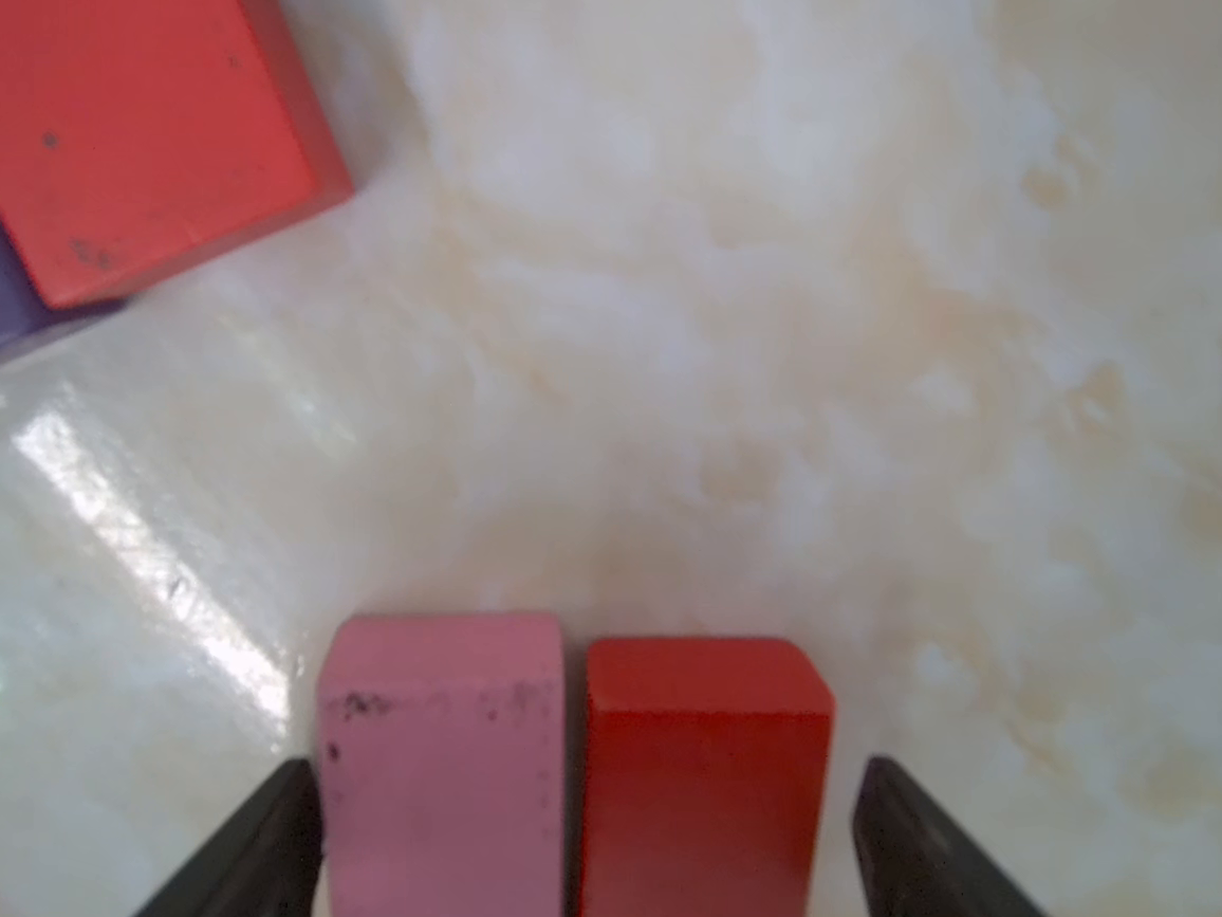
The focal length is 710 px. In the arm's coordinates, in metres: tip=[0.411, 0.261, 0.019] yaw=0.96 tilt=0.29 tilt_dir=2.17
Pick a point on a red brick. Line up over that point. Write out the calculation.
Red brick: at (704, 843)
Where the gripper would land: (590, 810)
Gap right in the image ~ 0.013 m
Gap up in the image ~ 0.003 m
Image right, in the arm's axes = (cos(yaw), sin(yaw)) = (cos(0.96), sin(0.96)) = (0.574, 0.819)
Image up, in the arm's axes = (-sin(yaw), cos(yaw)) = (-0.819, 0.574)
Move = gap right * image right + gap up * image up = 0.013 * (0.574, 0.819) + 0.003 * (-0.819, 0.574) = (0.005, 0.012) m
New position = tip + move = (0.411, 0.261) + (0.005, 0.012) = (0.416, 0.273) m
Length of the move = sqrt(0.005**2 + 0.012**2) = 0.013 m
Lined up before moving (within 0.02 m)? 0.013 < 0.02, so yes
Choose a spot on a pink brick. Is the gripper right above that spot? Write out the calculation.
Pink brick: at (445, 843)
Where the gripper would land: (590, 810)
Gap right in the image ~ -0.019 m
Gap up in the image ~ 0.004 m
Image right, in the arm's axes = (cos(yaw), sin(yaw)) = (cos(0.96), sin(0.96)) = (0.574, 0.819)
Image up, in the arm's axes = (-sin(yaw), cos(yaw)) = (-0.819, 0.574)
Move = gap right * image right + gap up * image up = -0.019 * (0.574, 0.819) + 0.004 * (-0.819, 0.574) = (-0.014, -0.013) m
New position = tip + move = (0.411, 0.261) + (-0.014, -0.013) = (0.397, 0.248) m
Length of the move = sqrt((-0.014)**2 + (-0.013)**2) = 0.019 m
Lined up (within 0.02 m)? 0.019 < 0.02, so yes
